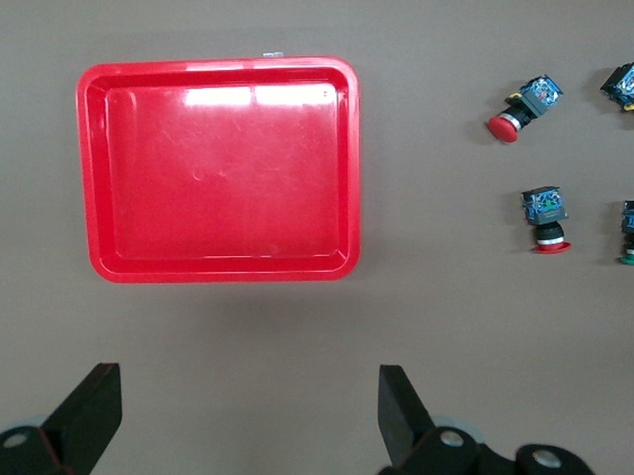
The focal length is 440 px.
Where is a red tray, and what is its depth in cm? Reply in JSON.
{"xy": [221, 164], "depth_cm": 54.9}
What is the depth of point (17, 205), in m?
0.571
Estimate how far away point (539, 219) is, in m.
0.522
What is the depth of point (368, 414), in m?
0.599
